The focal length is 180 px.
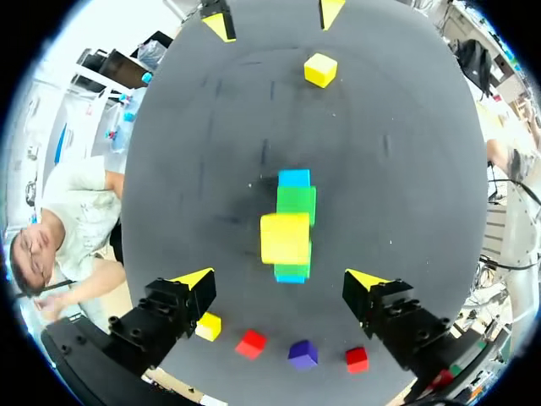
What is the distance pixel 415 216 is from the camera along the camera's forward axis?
6.65 inches

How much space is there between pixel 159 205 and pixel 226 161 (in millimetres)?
136

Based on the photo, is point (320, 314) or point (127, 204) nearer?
point (320, 314)

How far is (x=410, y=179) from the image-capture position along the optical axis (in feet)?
0.56

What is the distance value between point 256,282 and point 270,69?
291 mm

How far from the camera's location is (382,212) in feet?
0.58

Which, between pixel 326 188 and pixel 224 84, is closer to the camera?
pixel 326 188

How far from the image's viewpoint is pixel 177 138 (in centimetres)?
22.6

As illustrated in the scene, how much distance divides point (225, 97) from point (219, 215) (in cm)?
16.6

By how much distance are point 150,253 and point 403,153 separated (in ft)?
1.33

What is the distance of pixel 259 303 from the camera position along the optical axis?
0.21 m

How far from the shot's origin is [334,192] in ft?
0.62

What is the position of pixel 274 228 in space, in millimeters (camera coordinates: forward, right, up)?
(113, -3, -14)

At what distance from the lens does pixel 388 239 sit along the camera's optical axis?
0.18 metres

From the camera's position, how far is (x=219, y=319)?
0.22 m

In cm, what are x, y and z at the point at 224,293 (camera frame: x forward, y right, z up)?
(21.7, -7.5, -12.0)

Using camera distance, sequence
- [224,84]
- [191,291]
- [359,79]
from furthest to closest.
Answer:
1. [224,84]
2. [359,79]
3. [191,291]

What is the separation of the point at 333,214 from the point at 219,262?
155 mm

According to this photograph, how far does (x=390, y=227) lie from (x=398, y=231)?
0.043ft

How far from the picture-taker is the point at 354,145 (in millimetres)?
182

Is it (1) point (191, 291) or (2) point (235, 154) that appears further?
(2) point (235, 154)

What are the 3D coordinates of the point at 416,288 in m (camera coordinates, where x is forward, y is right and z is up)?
(0.167, 0.184, -0.108)

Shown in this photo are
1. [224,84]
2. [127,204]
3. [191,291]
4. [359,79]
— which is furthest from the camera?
[127,204]
